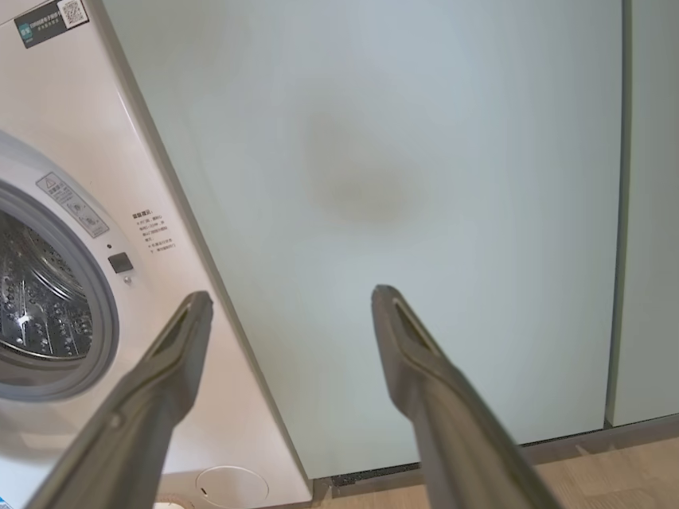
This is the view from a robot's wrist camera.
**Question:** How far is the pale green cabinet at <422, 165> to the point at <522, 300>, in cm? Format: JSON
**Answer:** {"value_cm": 20.1}

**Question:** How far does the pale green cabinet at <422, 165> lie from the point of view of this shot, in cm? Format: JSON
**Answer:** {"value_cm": 39.0}

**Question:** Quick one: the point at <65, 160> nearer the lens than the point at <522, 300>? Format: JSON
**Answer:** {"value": true}

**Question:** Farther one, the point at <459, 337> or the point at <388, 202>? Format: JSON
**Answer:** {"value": "point at <459, 337>"}

